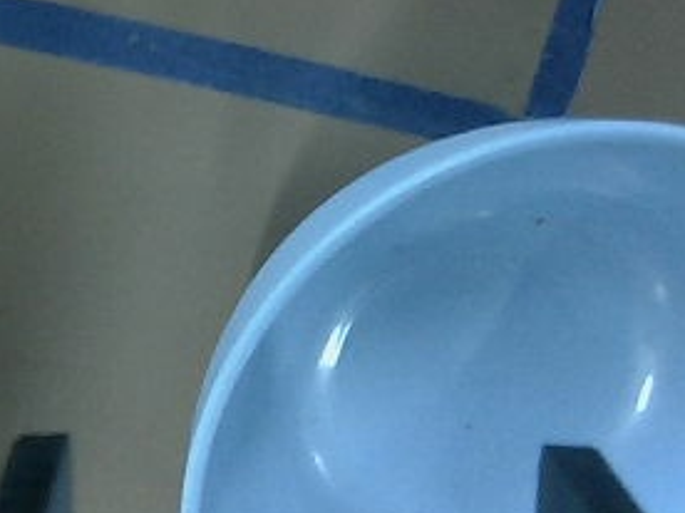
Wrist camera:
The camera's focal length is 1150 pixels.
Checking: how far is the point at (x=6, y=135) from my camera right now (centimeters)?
about 21.7 cm
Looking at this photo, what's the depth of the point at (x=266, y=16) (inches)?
about 8.7 in
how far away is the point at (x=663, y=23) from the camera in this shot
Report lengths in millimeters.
about 245 mm
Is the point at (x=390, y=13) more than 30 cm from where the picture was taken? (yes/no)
no
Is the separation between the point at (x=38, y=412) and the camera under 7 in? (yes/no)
no
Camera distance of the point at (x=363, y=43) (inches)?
about 9.0 in
